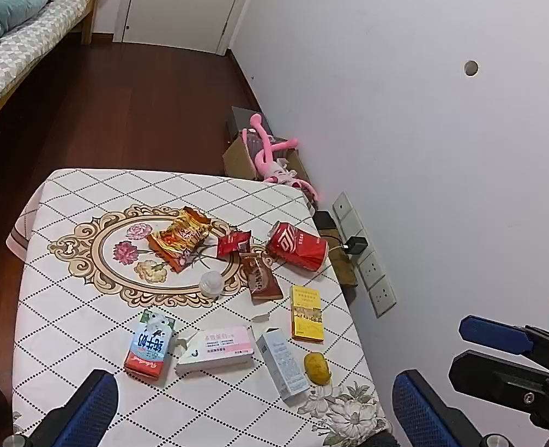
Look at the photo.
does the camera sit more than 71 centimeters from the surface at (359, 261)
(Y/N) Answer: Y
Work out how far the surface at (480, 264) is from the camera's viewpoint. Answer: 67.1 centimeters
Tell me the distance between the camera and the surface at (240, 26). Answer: 231.5 centimeters
